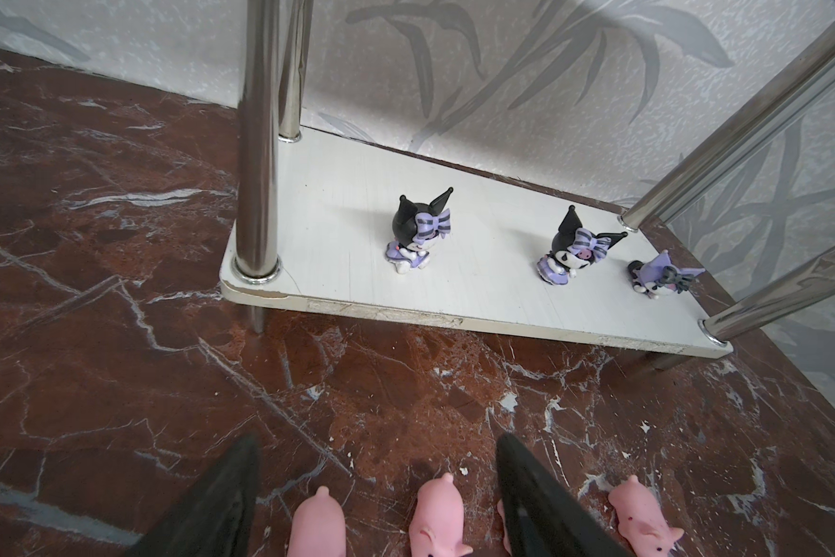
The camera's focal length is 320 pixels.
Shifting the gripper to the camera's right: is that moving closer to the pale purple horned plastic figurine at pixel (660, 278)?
yes

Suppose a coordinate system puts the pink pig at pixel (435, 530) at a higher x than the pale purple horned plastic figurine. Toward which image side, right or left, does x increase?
left

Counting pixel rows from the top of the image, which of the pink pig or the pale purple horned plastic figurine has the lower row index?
the pale purple horned plastic figurine

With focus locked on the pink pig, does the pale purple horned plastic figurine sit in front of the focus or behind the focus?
behind the focus

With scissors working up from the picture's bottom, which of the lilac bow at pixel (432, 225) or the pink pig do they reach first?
the pink pig

